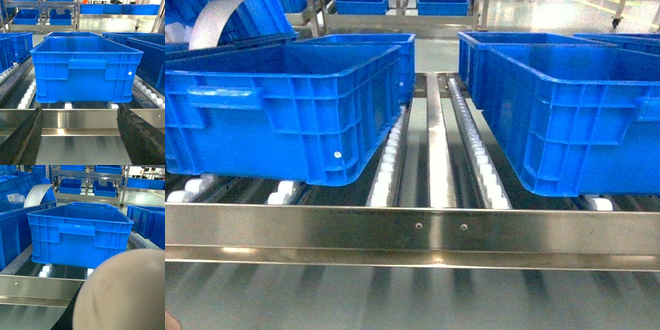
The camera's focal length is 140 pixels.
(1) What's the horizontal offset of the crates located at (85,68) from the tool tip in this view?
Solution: Estimate: 3.6 cm to the right.
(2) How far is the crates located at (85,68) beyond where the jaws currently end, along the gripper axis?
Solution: Something like 27.5 cm.
